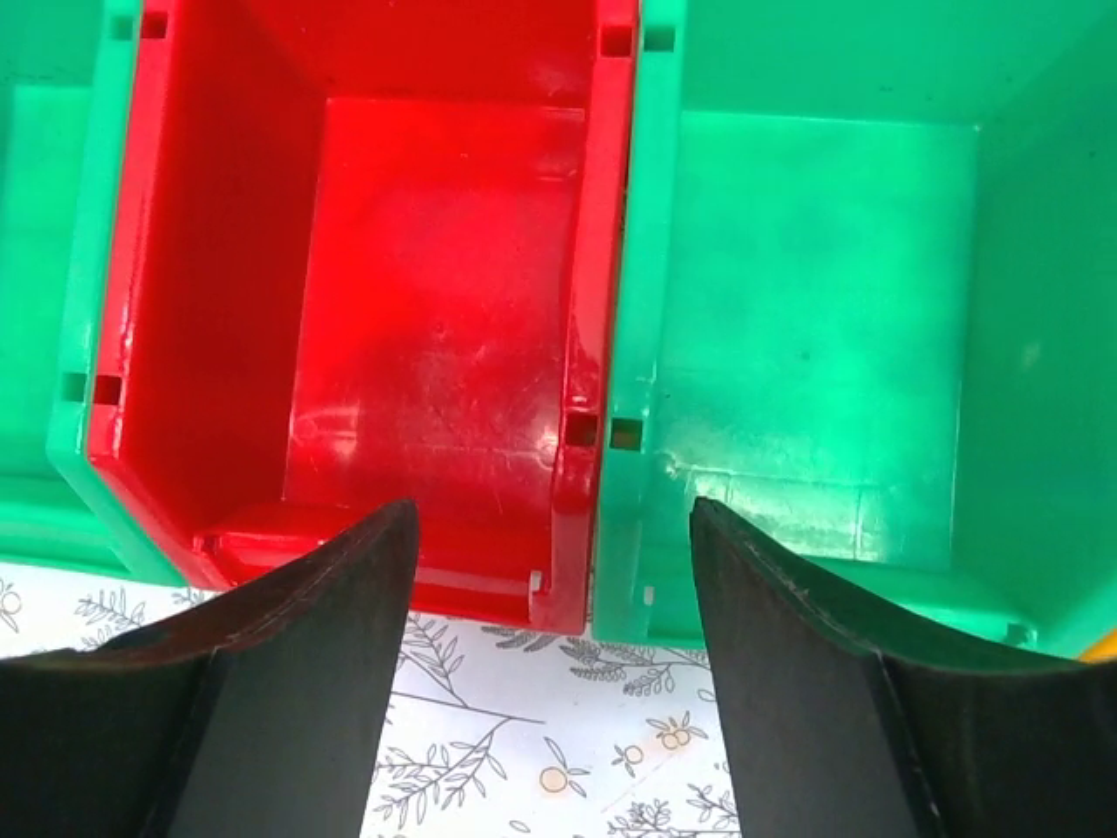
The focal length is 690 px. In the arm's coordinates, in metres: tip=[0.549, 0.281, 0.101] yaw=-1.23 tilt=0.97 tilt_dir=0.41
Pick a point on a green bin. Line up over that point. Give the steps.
Green bin: at (866, 339)
Where the gripper would land: (554, 514)
Offset right in the picture ≈ 0.093 m
Offset up in the picture ≈ 0.054 m
Picture right, in the arm's axes = (cos(yaw), sin(yaw)) = (cos(-1.23), sin(-1.23)) = (0.334, -0.942)
Picture up, in the arm's axes = (-sin(yaw), cos(yaw)) = (0.942, 0.334)
Move = offset right × picture right + offset up × picture up = 0.093 × (0.334, -0.942) + 0.054 × (0.942, 0.334) = (0.082, -0.070) m
Target = tip + move = (0.549, 0.281) + (0.082, -0.070) = (0.631, 0.211) m
Distance to move = √(0.082² + (-0.070)²) = 0.108 m
Lined up before moving (within 0.02 m)? 0.108 ≥ 0.02, so no
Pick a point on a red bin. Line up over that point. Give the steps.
Red bin: at (358, 313)
Where the gripper would land: (554, 514)
Offset right in the picture ≈ -0.076 m
Offset up in the picture ≈ 0.066 m
Picture right, in the arm's axes = (cos(yaw), sin(yaw)) = (cos(-1.23), sin(-1.23)) = (0.334, -0.942)
Picture up, in the arm's axes = (-sin(yaw), cos(yaw)) = (0.942, 0.334)
Move = offset right × picture right + offset up × picture up = -0.076 × (0.334, -0.942) + 0.066 × (0.942, 0.334) = (0.037, 0.094) m
Target = tip + move = (0.549, 0.281) + (0.037, 0.094) = (0.586, 0.375) m
Distance to move = √(0.037² + 0.094²) = 0.101 m
Lined up before moving (within 0.02 m)? 0.101 ≥ 0.02, so no
